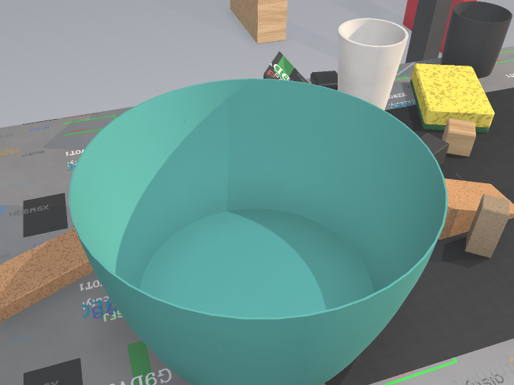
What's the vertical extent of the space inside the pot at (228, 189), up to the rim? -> 120 millimeters
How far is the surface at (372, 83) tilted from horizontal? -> 84 degrees
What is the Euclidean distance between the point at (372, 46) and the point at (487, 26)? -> 218 millimeters
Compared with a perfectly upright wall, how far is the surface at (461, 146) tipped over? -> 0 degrees
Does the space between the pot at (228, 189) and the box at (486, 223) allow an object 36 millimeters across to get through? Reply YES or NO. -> YES
